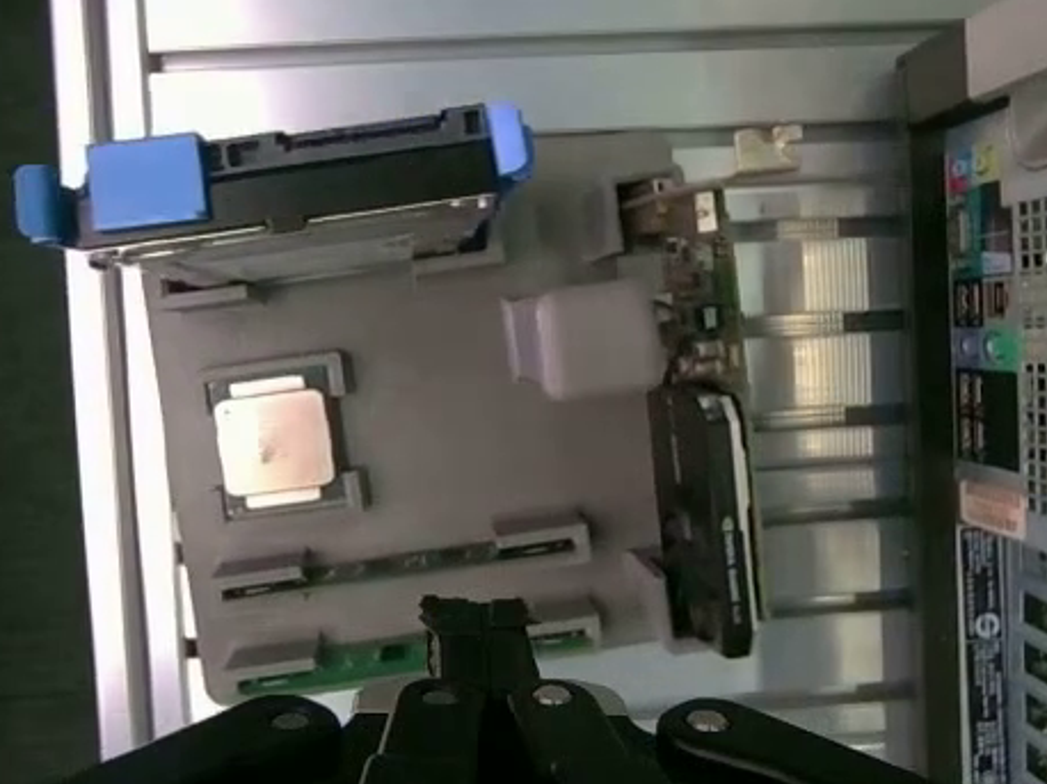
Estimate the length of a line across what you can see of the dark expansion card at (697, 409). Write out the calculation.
Real span: about 15.8 cm
Opposite edges: (672, 180), (724, 652)
Span in the image = sqrt((724 - 672)^2 + (652 - 180)^2) = 475 px
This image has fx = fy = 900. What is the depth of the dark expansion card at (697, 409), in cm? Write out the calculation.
Distance = focal length * real span / span in the image = 900 * 15.8 / 475 = 29.9 cm
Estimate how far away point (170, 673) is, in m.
0.371
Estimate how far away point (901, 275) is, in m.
0.374
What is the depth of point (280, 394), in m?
0.346
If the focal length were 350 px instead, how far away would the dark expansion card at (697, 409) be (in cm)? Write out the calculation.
Distance = focal length * real span / span in the image = 350 * 15.8 / 475 = 11.6 cm
